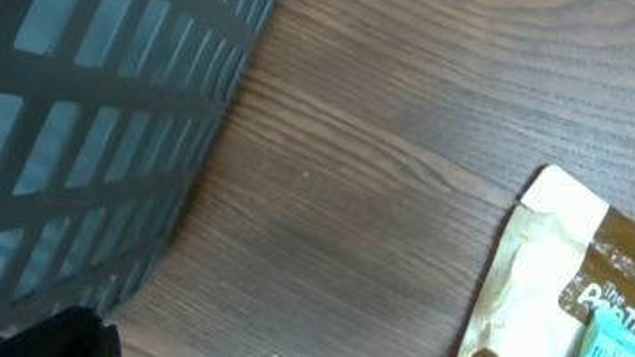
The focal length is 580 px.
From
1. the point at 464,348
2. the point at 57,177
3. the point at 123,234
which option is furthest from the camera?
the point at 464,348

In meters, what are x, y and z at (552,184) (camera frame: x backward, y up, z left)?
(-0.310, -0.004, -0.131)

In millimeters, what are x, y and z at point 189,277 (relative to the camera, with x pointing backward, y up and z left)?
(-353, -57, 73)

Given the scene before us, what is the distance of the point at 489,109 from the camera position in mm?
318

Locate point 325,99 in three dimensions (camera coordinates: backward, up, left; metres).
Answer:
(-0.335, 0.046, -0.006)

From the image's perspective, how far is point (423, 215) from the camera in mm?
327

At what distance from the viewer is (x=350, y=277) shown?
336 mm

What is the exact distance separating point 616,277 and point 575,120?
88 millimetres

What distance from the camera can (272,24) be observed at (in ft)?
1.119

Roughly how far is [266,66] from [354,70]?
0.051 m

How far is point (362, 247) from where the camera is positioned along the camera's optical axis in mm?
334

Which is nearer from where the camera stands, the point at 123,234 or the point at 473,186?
the point at 123,234

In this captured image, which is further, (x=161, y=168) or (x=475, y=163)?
(x=475, y=163)

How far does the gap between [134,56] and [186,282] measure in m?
0.188

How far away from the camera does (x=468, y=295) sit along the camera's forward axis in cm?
32.3

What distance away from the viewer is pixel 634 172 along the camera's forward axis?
0.304 meters

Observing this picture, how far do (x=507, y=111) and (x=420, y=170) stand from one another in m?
0.060

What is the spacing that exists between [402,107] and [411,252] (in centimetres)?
8.2

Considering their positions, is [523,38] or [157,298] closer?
[523,38]

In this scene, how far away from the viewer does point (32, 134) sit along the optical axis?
0.535 ft

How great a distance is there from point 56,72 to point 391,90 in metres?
0.204

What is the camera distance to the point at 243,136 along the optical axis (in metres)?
0.345

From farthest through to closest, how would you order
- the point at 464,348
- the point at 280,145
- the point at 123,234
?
the point at 280,145
the point at 464,348
the point at 123,234
